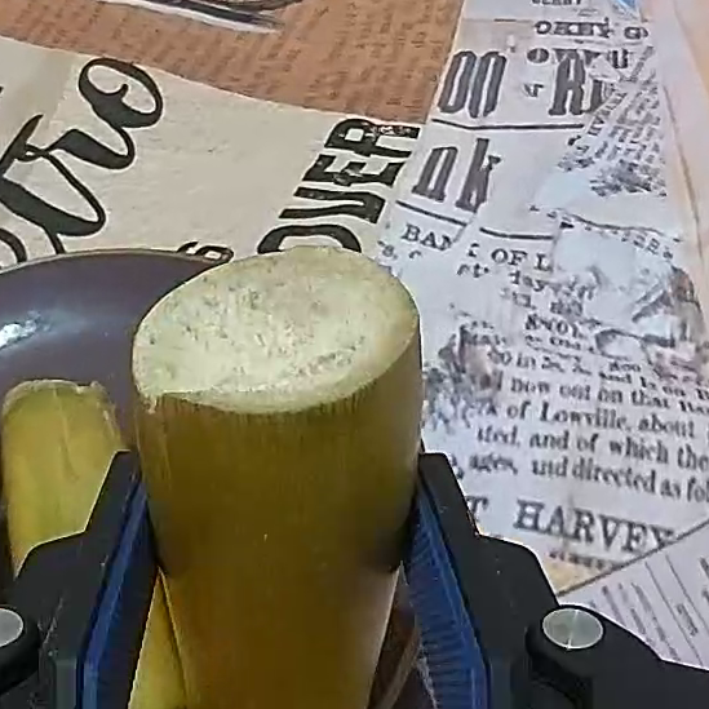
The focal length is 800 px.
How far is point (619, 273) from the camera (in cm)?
28.5
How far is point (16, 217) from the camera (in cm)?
32.8
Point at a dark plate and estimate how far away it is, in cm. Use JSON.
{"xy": [62, 318], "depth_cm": 25.2}
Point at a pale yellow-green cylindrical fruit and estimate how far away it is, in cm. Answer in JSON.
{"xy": [278, 388], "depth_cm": 8.9}
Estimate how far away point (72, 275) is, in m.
0.257
